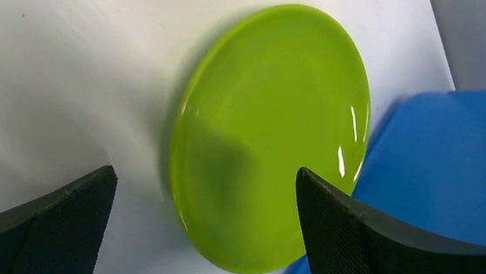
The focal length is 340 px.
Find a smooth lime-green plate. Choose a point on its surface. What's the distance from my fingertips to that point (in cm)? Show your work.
Where the fingertips would meet: pixel (202, 172), depth ≈ 14.9 cm
Smooth lime-green plate: pixel (272, 136), depth ≈ 19.7 cm
Forward = object depth - fingertip depth = 19.7 - 14.9 = 4.8 cm
Right of the fingertips ≈ 3.9 cm
Down from the fingertips ≈ -1.6 cm
Total distance = √(forward² + right² + down²) = √(4.8² + 3.9² + (-1.6)²) = 6.4 cm
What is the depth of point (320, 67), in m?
0.204
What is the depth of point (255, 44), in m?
0.172
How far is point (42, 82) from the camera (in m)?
0.128
